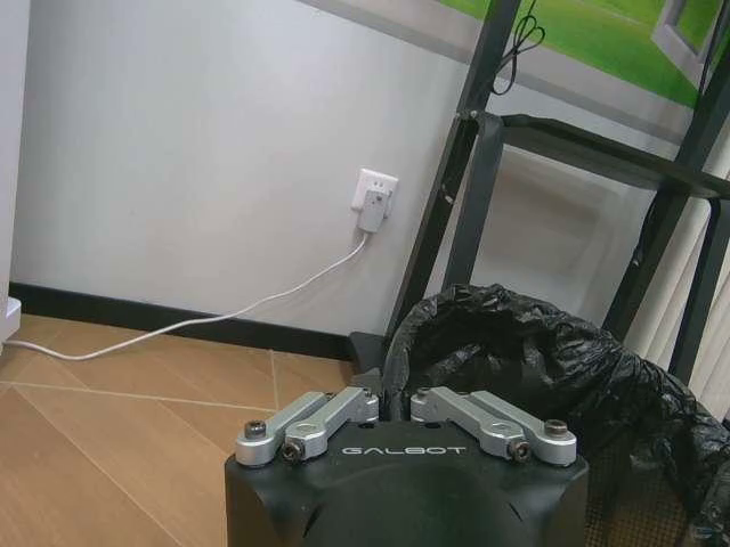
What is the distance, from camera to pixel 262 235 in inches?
36.44

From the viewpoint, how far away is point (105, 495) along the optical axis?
53.6 cm

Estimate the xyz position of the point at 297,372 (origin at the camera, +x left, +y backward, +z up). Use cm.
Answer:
(14.6, -95.0, -19.2)

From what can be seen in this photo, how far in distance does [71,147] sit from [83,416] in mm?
476

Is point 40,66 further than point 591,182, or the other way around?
point 591,182

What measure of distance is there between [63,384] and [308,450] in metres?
0.732

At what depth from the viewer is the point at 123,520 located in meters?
0.512

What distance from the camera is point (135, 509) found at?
0.529m

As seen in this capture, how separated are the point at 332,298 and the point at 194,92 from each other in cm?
48.9

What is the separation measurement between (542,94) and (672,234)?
419mm

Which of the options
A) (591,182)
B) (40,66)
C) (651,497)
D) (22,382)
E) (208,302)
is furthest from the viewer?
(591,182)

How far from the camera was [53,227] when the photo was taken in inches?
32.72

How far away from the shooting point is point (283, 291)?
0.974m

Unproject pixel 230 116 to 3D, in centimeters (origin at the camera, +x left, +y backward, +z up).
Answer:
(25.5, -84.0, 30.9)

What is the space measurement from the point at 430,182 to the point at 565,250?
403 millimetres

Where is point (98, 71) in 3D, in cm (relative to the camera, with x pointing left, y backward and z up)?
(46.3, -76.9, 36.4)

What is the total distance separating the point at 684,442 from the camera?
250 mm

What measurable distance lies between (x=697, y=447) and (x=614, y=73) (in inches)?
39.22

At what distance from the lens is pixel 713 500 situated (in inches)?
9.35

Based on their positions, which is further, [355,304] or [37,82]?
[355,304]

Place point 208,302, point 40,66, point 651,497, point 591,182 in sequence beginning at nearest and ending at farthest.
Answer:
1. point 651,497
2. point 40,66
3. point 208,302
4. point 591,182

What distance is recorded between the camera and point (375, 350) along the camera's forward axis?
3.087ft
